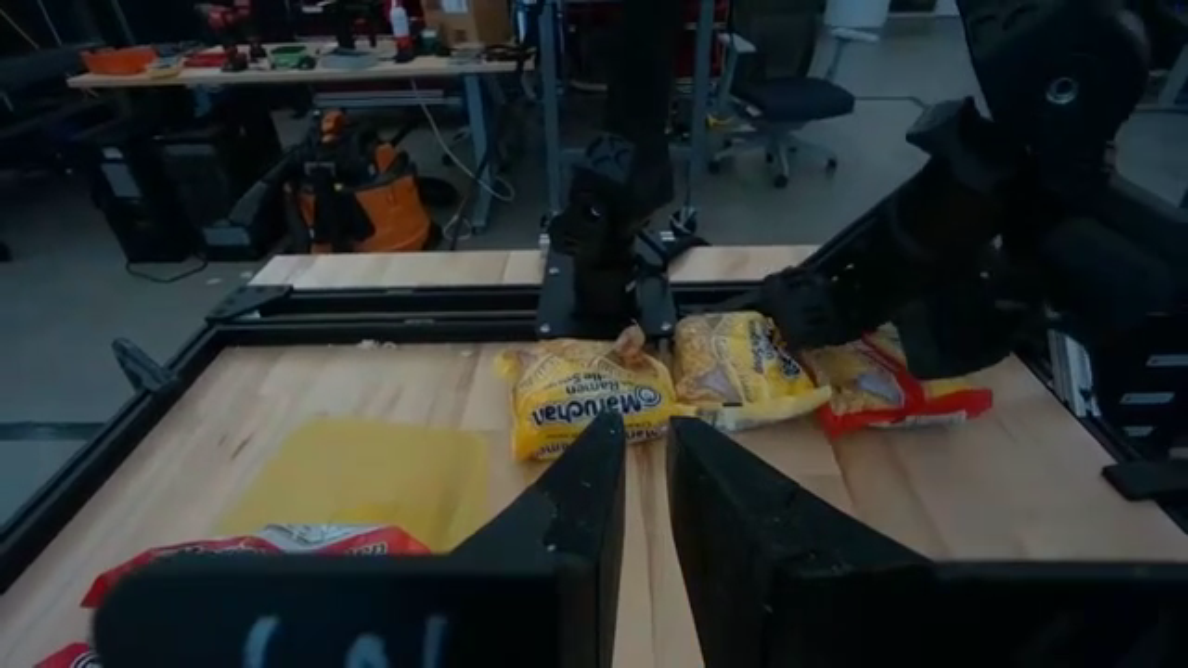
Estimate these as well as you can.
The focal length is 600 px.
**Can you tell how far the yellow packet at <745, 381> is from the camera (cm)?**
42.2 cm.

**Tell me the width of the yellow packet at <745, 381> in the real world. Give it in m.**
0.090 m.

